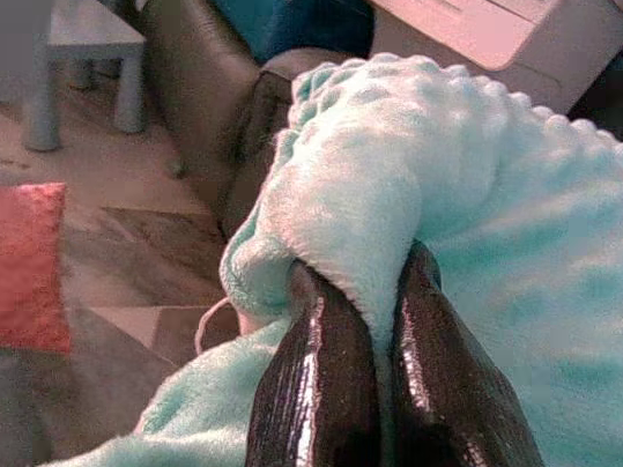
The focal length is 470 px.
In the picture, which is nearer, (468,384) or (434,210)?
(468,384)

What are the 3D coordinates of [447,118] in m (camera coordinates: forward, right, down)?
(0.129, 0.038, -0.032)

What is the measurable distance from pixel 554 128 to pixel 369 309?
127 millimetres

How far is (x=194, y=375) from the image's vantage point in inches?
3.69

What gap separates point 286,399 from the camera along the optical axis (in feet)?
0.206

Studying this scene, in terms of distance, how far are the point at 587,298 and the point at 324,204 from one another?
0.241 feet

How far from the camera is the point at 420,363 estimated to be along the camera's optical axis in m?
0.063

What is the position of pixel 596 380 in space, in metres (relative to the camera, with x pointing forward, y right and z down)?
(0.095, 0.060, 0.031)

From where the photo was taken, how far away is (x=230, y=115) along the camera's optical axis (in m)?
0.986

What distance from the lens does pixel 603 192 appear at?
5.41 inches

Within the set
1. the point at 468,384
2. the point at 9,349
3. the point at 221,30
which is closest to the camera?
the point at 468,384

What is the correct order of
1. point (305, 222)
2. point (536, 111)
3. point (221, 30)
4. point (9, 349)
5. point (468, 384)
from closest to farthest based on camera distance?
point (468, 384), point (305, 222), point (536, 111), point (9, 349), point (221, 30)

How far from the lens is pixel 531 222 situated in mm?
122

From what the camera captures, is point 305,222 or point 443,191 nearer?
point 305,222

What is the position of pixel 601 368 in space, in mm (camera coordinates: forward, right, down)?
(97, 62, 29)

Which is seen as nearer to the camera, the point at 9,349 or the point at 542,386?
the point at 542,386

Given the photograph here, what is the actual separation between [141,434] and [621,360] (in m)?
0.099

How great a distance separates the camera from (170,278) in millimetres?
1112

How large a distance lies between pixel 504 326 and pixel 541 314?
10 millimetres

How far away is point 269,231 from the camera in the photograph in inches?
3.54

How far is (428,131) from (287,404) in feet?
0.253

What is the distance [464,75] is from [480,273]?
0.303 ft

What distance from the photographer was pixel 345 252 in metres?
0.078
